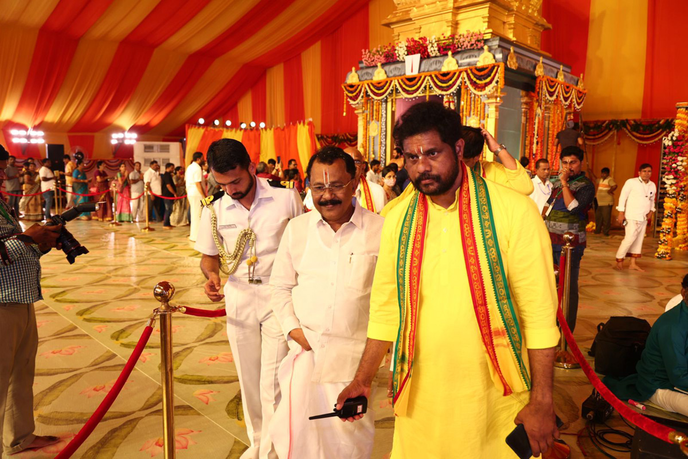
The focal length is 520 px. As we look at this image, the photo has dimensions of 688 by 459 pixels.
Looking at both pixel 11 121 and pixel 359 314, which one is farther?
pixel 11 121

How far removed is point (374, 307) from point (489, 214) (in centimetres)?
53

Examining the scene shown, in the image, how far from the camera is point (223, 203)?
2.89 meters

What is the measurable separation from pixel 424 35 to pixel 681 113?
18.3 feet

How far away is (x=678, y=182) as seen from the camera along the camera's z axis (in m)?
9.75

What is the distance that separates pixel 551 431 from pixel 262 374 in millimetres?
1587

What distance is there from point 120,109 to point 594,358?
18269 millimetres

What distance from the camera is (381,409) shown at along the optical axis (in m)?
3.46

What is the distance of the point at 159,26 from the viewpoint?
15.5 m

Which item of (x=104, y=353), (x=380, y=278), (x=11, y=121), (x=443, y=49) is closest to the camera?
(x=380, y=278)

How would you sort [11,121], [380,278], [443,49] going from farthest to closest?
1. [11,121]
2. [443,49]
3. [380,278]

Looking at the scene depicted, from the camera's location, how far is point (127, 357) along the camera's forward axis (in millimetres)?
4230

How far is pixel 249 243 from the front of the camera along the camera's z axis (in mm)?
2793

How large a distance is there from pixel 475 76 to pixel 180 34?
1014 cm

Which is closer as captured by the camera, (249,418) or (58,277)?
(249,418)

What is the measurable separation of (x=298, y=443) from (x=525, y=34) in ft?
41.1

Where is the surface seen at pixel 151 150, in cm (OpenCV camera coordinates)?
(-718, -294, 1931)

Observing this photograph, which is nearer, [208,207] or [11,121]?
[208,207]

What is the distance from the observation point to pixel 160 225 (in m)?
13.0

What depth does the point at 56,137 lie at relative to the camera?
1805cm

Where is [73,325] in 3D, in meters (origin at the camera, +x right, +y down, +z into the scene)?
(-2.64, 0.94, 5.05)

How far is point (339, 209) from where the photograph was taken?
216 centimetres

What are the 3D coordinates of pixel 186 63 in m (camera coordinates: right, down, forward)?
(-5.45, -5.75, 17.97)
